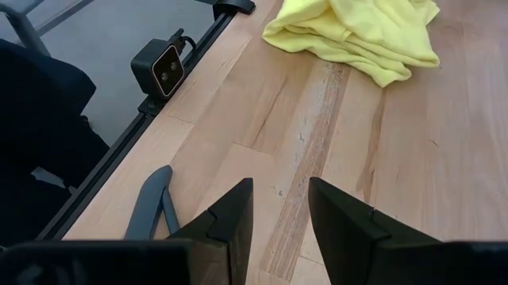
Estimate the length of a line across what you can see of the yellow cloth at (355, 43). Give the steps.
True size ≈ 20.5 cm
Opposite edges: (267, 43), (429, 43)
Size in pixels = 429 − 267 = 162 px
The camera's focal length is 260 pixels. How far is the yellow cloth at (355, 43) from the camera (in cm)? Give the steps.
Distance = focal length × true size / size in pixels = 260 × 20.5 / 162 = 32.9 cm
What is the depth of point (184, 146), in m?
0.26
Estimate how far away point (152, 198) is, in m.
0.22
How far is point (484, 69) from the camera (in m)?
0.34
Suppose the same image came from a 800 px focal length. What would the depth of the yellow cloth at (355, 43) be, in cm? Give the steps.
Distance = focal length × true size / size in pixels = 800 × 20.5 / 162 = 101.2 cm
